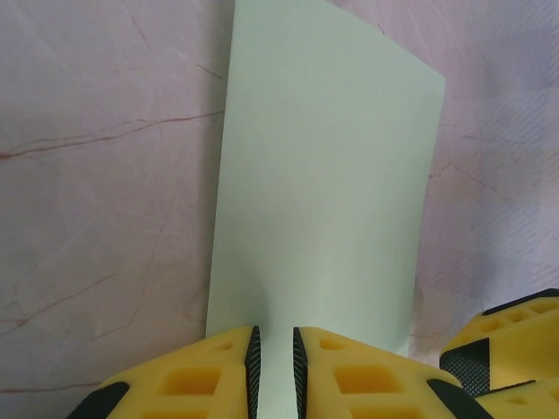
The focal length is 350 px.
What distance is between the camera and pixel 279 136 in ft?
0.31

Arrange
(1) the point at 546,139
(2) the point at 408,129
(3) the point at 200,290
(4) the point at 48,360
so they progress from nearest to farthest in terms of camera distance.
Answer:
(4) the point at 48,360, (3) the point at 200,290, (2) the point at 408,129, (1) the point at 546,139

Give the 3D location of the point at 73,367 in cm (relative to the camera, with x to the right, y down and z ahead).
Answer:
(-4.0, 3.1, 6.7)

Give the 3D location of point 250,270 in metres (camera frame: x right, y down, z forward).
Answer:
(-0.008, 0.016, 0.094)

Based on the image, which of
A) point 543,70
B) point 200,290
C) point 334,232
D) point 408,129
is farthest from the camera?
point 543,70

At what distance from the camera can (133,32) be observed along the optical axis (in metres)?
0.07

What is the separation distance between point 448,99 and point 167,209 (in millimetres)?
140

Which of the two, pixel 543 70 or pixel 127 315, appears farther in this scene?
pixel 543 70

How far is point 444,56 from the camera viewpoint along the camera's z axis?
15.4 centimetres

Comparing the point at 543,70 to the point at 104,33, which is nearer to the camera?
the point at 104,33

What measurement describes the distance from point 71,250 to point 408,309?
5.27 inches

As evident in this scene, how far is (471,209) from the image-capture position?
0.618ft

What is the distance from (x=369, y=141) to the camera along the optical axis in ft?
0.40

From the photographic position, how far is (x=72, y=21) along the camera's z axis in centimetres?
6.2

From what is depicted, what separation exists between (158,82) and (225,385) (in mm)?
61

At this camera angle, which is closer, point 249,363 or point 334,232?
point 249,363

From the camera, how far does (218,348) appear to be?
0.08 metres

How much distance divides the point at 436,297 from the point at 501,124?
0.370 ft

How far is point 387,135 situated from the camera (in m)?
0.13

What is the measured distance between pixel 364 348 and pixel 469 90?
153 mm

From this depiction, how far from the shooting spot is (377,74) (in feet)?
0.40

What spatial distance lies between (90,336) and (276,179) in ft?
0.19

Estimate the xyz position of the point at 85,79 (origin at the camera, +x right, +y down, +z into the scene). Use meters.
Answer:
(-0.036, -0.024, 0.064)
